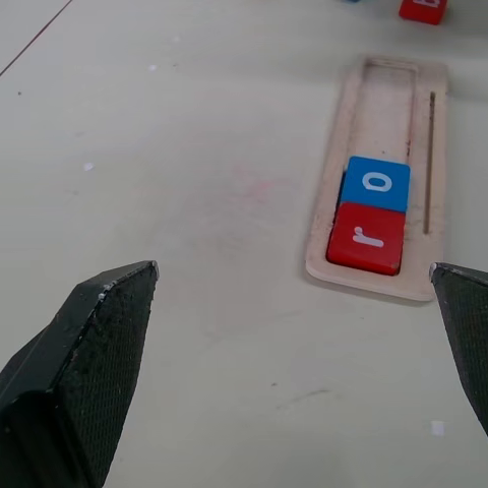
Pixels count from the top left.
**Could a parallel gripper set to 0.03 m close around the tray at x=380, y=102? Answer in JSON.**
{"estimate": false}

